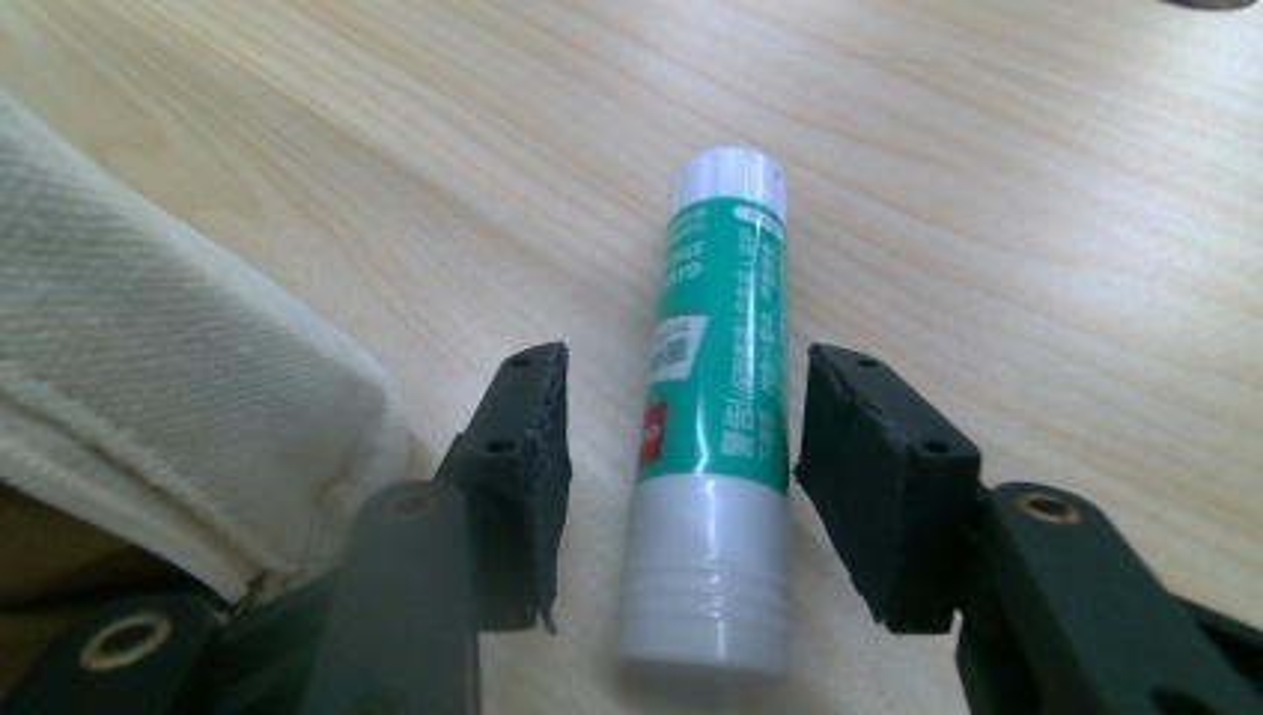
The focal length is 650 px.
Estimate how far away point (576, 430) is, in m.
0.13
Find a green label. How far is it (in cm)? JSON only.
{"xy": [713, 433], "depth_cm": 8.9}
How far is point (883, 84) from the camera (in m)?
0.18
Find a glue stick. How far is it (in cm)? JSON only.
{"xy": [704, 618], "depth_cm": 8.8}
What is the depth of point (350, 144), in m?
0.17
